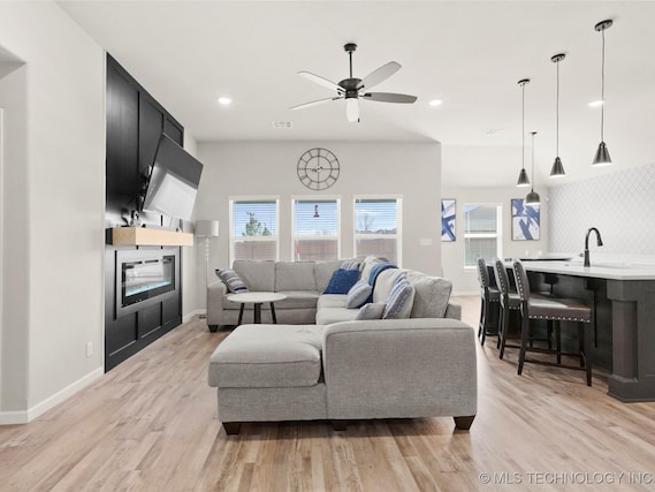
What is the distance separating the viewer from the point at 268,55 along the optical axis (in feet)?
12.0

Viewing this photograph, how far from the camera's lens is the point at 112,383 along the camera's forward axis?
3159 mm

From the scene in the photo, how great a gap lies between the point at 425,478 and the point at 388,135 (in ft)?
17.5

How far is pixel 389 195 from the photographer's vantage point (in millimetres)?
6714

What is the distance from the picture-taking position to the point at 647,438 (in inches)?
87.4

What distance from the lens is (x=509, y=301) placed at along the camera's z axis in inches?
143

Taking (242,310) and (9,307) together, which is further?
(242,310)

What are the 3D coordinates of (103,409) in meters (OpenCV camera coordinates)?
(-1.56, 1.13, 2.63)

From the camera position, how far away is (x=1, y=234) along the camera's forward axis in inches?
96.2

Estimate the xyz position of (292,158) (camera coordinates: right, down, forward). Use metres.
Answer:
(-0.60, -1.52, 6.64)

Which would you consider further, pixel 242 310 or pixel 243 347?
pixel 242 310

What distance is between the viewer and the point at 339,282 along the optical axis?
16.8 feet

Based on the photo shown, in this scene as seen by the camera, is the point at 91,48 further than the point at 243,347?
Yes

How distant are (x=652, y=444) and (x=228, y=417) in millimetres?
2369

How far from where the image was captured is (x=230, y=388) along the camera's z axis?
2.21 m

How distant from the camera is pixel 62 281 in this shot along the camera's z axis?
9.29 ft

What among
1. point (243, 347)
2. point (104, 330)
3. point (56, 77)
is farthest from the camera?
point (104, 330)

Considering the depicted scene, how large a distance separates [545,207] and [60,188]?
352 inches

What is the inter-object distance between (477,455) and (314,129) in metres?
5.01

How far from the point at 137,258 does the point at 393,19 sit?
3.41m

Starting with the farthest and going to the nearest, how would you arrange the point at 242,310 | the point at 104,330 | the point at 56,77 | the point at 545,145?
the point at 545,145 > the point at 242,310 > the point at 104,330 > the point at 56,77

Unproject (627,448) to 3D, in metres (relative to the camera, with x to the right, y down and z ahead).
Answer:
(1.62, 1.10, 2.10)

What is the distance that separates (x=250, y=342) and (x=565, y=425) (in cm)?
200
